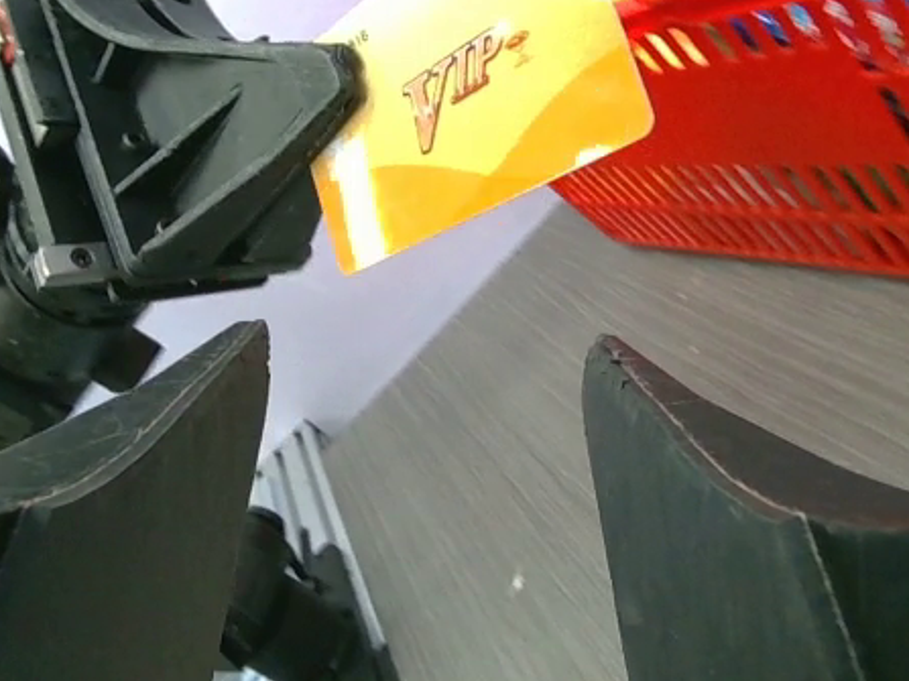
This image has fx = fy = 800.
From the hand's current position, the credit card at column 485, row 72 is to the right.
To be level with the credit card at column 485, row 72, the gripper must still advance 0.040 m.
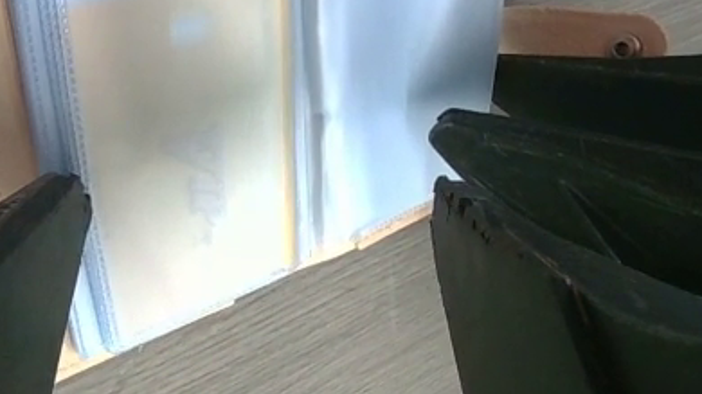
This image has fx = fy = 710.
From the hand's current position, the yellowish card at column 182, row 126 is to the left.
To be level with the yellowish card at column 182, row 126, the gripper must still advance 0.022 m.
